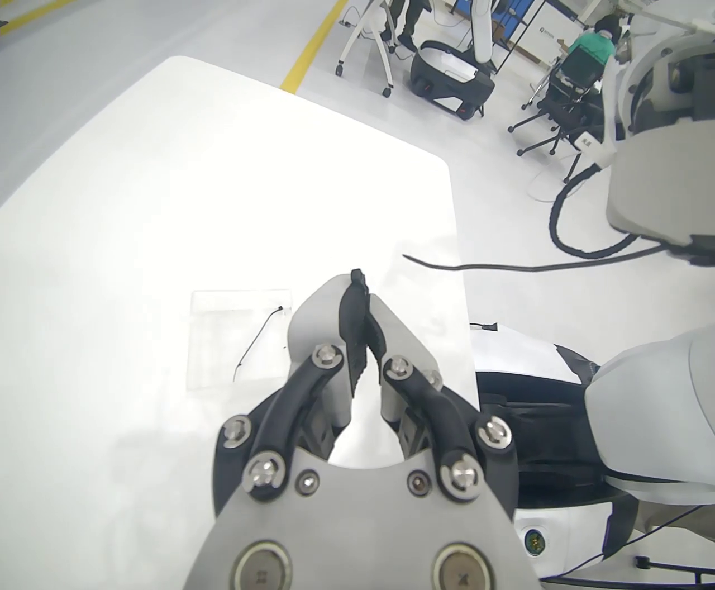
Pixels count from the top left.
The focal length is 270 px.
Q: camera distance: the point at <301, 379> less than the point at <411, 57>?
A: Yes
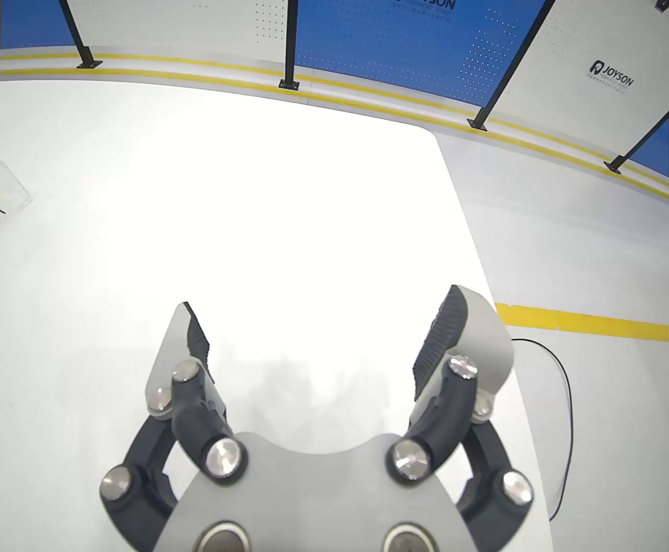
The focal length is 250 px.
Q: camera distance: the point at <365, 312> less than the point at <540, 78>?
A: Yes
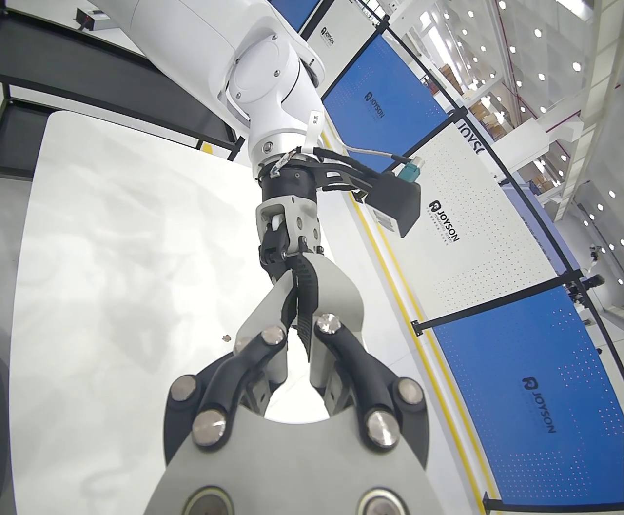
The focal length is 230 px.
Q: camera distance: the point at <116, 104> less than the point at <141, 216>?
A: No
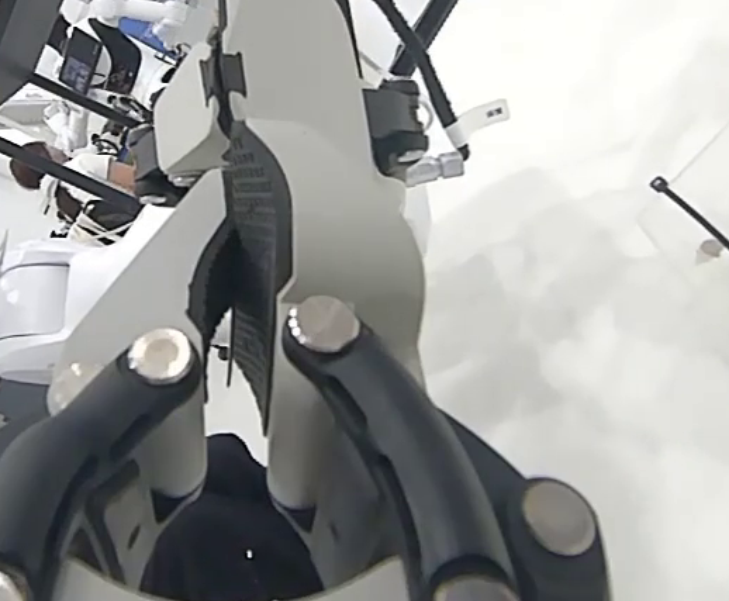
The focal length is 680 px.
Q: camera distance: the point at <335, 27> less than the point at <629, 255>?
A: Yes
